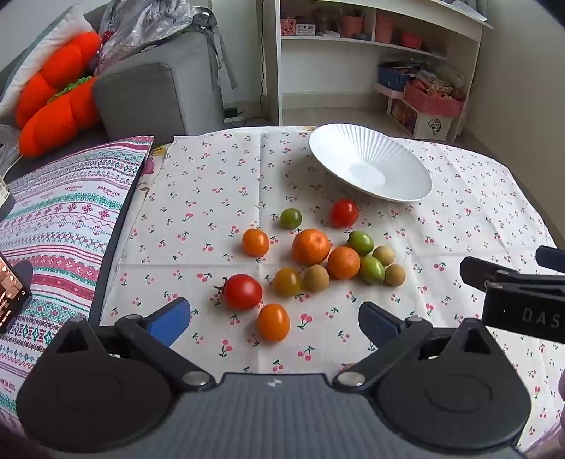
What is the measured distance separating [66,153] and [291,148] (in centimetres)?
51.2

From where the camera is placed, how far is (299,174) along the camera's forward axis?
41.1cm

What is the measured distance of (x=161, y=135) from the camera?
474mm

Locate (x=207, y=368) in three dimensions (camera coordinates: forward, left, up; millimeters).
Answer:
(232, 66, -125)

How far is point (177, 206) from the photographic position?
37.5 cm

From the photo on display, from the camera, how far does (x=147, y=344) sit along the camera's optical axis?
74mm

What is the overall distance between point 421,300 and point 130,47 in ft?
2.599

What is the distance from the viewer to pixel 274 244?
1.070 feet

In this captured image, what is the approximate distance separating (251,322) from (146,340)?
19.5 cm

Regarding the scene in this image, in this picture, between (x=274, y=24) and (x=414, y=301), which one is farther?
(x=274, y=24)

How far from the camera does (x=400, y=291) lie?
0.278m

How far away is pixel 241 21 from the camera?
87.7 cm

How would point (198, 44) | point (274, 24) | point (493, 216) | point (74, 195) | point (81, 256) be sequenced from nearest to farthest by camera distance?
point (81, 256), point (74, 195), point (493, 216), point (198, 44), point (274, 24)

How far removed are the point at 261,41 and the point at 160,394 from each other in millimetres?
1293

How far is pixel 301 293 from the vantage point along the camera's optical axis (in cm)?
28.4

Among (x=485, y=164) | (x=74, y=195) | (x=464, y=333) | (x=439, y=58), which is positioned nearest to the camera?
(x=464, y=333)

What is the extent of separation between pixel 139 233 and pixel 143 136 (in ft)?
0.763

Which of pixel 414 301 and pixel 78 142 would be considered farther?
pixel 78 142

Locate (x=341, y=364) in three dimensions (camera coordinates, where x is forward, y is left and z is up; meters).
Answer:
(0.232, -0.065, -0.120)

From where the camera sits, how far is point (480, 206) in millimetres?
359

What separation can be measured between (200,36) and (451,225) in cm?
80.2

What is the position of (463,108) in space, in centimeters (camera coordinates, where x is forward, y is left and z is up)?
(94.4, -95.2, 67.0)

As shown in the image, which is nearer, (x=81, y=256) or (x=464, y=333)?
(x=464, y=333)
